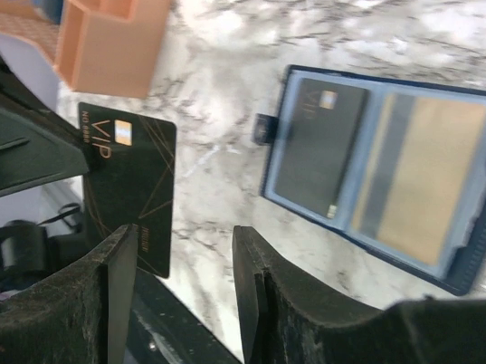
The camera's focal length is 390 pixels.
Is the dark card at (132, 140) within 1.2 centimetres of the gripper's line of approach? no
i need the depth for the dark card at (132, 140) 18.0 centimetres
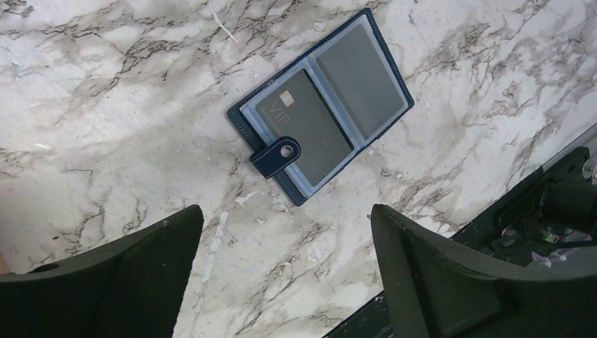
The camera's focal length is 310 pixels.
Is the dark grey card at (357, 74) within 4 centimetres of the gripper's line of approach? no
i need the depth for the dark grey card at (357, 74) 26.4 centimetres
